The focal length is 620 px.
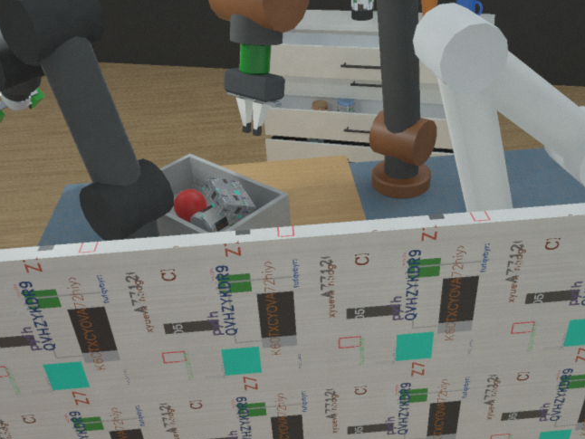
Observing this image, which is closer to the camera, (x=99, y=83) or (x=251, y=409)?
(x=251, y=409)

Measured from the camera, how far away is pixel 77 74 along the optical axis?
961mm

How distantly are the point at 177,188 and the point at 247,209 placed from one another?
25.9 cm

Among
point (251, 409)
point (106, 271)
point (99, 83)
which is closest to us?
point (106, 271)

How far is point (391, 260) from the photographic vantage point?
1.994 feet

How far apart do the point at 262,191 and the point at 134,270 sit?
70.6 centimetres

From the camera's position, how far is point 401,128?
128.2 cm

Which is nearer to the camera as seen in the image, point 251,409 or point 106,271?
point 106,271

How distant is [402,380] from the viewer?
2.308 feet

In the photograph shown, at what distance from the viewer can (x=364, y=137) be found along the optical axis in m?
2.548

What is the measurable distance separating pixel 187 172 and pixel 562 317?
3.105 ft

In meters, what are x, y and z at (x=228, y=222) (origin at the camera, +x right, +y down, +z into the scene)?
(-0.126, 0.005, 1.235)

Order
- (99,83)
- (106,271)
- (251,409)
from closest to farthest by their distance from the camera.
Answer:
(106,271) → (251,409) → (99,83)

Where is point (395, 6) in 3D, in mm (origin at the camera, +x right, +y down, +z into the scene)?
(184, -381, 1120)

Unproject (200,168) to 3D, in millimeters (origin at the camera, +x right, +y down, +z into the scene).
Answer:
(-206, -114, 1402)

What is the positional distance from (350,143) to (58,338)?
7.503ft

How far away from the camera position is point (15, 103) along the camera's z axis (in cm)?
113.2

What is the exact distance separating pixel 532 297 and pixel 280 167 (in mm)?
919

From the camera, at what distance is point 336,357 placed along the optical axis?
67.6cm

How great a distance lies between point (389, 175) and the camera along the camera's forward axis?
1363 mm

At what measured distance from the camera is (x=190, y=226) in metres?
1.170

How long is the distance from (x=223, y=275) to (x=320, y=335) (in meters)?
0.129
